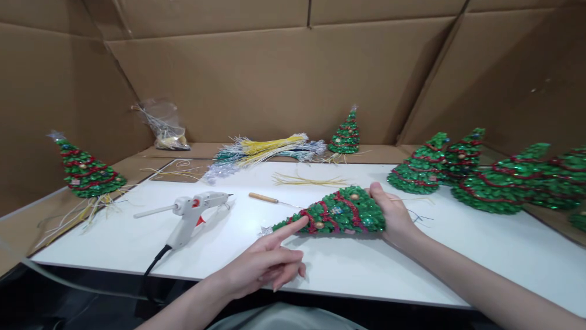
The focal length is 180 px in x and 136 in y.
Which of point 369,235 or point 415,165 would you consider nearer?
point 369,235

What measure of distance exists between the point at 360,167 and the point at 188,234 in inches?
18.89

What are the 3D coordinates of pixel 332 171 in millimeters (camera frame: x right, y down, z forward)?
(106, 24, 528)

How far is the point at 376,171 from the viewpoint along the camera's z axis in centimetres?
54.2

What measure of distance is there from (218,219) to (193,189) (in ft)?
0.48

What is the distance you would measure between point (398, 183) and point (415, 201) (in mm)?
63

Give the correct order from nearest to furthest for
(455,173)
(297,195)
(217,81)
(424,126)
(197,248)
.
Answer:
(197,248) → (297,195) → (455,173) → (217,81) → (424,126)

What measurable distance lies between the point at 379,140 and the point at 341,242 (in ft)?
1.81

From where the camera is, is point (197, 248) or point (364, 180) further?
point (364, 180)

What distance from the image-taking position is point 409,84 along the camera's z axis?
0.58 metres

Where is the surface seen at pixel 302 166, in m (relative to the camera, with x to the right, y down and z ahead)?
(0.022, 0.007, 0.550)

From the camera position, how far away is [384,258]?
0.29m

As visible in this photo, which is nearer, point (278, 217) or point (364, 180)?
point (278, 217)

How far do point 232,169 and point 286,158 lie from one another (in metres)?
0.17

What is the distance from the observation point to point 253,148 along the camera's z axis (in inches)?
22.99

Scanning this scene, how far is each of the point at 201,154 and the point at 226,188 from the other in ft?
0.87

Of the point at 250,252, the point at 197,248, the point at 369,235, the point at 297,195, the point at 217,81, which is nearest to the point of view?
the point at 250,252

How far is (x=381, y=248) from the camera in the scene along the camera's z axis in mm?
306

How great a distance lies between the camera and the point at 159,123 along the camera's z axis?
633 mm

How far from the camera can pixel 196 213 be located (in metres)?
0.29

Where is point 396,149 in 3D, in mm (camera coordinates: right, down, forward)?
(354, -69, 688)

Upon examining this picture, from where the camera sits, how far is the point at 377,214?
0.925 ft

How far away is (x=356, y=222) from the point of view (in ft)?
0.94
